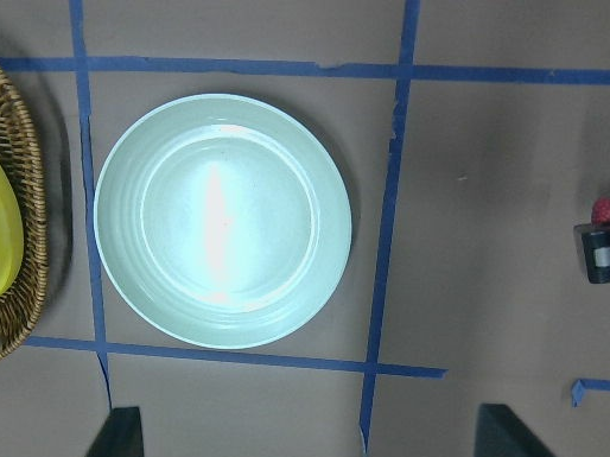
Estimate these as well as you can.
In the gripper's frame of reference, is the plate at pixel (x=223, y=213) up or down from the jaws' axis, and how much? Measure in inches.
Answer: 1.4 inches up
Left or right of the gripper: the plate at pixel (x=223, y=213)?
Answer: Left
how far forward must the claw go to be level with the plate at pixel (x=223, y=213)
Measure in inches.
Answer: Approximately 11.3 inches
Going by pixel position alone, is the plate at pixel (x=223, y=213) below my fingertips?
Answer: No
